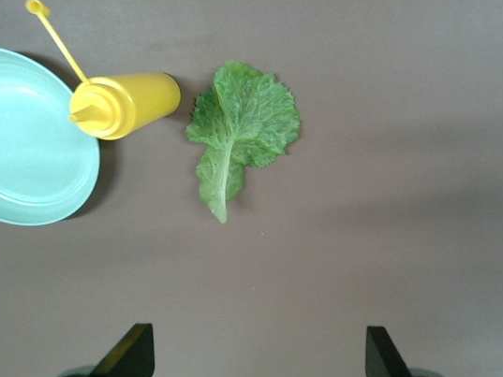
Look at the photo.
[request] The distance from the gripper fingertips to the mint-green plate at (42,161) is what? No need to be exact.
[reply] 16 inches.
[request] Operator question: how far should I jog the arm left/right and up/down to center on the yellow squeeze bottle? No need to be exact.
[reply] Left: 5 inches; up: 5 inches.
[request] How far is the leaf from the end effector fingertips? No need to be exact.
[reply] 11 inches.
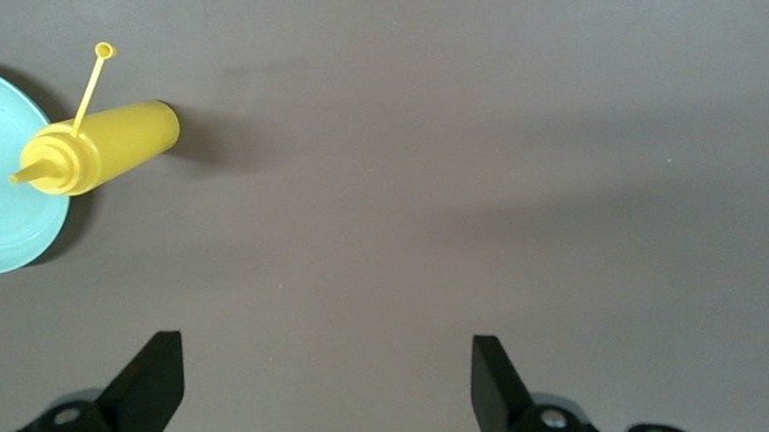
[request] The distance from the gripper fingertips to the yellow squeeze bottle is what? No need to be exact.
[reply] 9 inches.
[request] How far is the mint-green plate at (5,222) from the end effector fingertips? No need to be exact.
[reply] 18 inches.
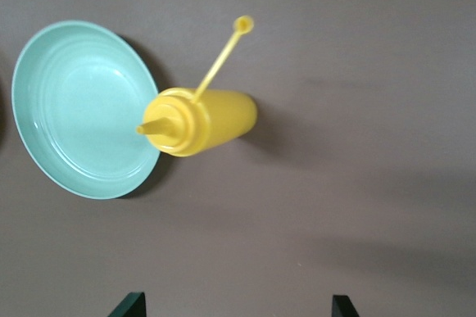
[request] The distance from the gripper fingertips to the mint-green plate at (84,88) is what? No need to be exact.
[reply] 14 inches.
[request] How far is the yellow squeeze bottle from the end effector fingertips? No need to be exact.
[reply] 5 inches.
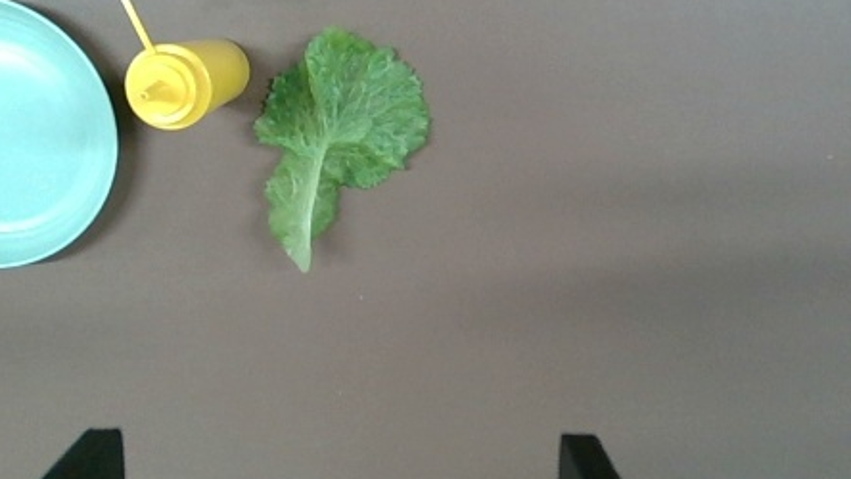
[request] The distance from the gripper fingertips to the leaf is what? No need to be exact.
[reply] 15 inches.
